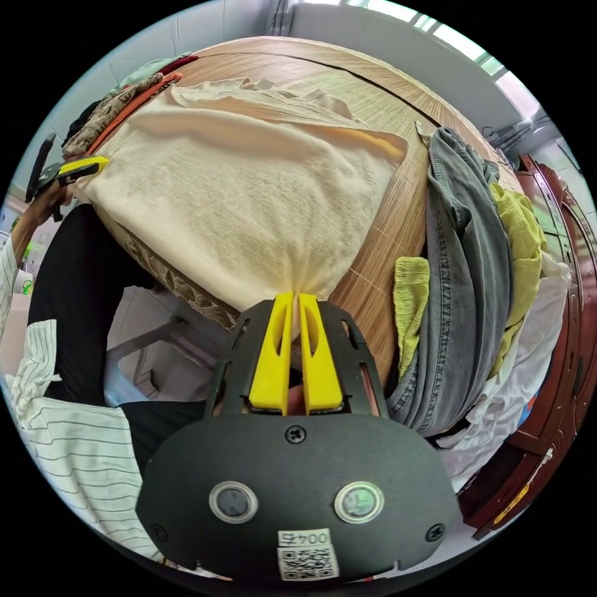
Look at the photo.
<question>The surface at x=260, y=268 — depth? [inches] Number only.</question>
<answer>7.0</answer>
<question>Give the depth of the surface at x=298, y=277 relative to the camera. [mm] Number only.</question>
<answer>178</answer>
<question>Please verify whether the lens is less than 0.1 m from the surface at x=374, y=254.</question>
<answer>no</answer>
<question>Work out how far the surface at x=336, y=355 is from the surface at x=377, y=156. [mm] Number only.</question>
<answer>289</answer>
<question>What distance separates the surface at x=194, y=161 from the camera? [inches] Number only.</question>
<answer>6.7</answer>
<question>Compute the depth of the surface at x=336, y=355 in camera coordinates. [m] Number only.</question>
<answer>0.076</answer>
